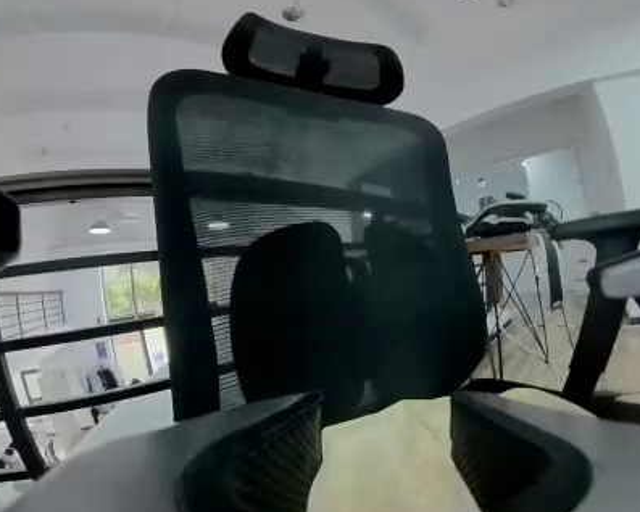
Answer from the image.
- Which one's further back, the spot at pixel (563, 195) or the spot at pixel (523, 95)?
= spot at pixel (563, 195)
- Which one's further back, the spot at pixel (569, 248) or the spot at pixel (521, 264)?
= spot at pixel (521, 264)
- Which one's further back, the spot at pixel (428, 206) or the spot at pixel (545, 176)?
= spot at pixel (545, 176)
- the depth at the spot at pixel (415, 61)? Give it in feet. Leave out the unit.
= 8.4
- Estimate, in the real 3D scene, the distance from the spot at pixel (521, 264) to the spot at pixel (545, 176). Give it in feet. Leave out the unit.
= 5.1
